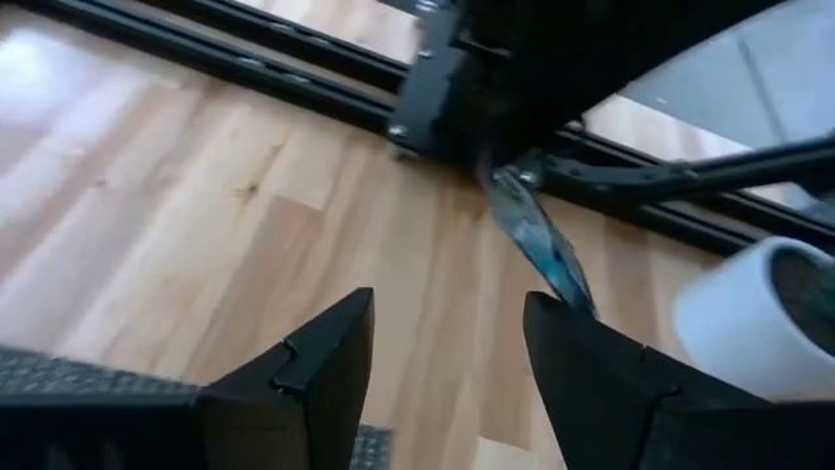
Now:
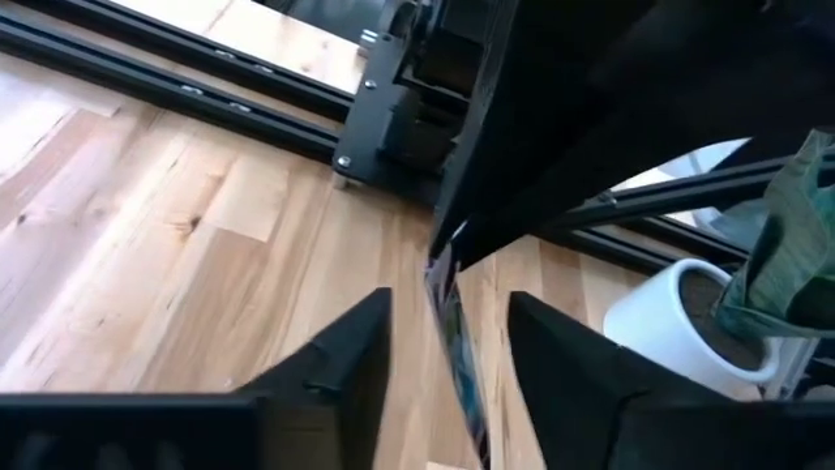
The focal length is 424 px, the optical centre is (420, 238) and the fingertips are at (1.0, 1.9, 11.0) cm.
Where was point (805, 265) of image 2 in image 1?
out of view
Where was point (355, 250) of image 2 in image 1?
[409, 220]
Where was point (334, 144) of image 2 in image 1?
[388, 113]
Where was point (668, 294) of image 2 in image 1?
[755, 276]
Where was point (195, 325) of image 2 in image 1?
[252, 289]
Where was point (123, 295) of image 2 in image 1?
[187, 257]
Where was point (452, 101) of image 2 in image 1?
[509, 63]
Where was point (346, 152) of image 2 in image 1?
[401, 121]
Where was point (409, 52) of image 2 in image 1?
[465, 13]
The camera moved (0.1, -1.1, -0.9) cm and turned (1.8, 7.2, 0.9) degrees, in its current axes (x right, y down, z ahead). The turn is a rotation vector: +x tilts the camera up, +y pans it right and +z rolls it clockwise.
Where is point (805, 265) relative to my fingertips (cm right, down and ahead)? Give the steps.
Same point in image 1: out of view, so can't triangulate
Estimated depth ≈ 22.5 cm
Right of the camera ≈ 20.7 cm
Down from the camera ≈ 1.5 cm
From the fingertips = (right, down, depth) - fingertips = (20.7, 1.5, 22.5) - (1.0, 1.9, 11.0) = (19.7, -0.4, 11.5) cm
Is that point where the fingertips would close? no
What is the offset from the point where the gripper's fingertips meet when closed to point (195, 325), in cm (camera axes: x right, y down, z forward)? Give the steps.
Same point in image 1: (252, 289)
Lens distortion: small
Without the rotation = (252, 289) rotated by (-1.8, -7.2, -0.9) degrees = (187, 309)
Parallax in y = 309 - 325 = -16 px
Pixels from centre = 309 - 238 = 71 px
Depth = (focal length · move down - pixels from centre · move ahead) / parallax = (424 · (-1.1) - 71 · (-0.9)) / (-16) = (-466.4 - (-63.9)) / (-16) = -402.5 / (-16) = 25.2 cm
Right of the camera ≈ -13.6 cm
Down from the camera ≈ 5.2 cm
From the fingertips = (right, down, depth) - fingertips = (-13.6, 5.2, 25.2) - (1.0, 1.9, 11.0) = (-14.6, 3.3, 14.2) cm
Is that point where the fingertips would close? no
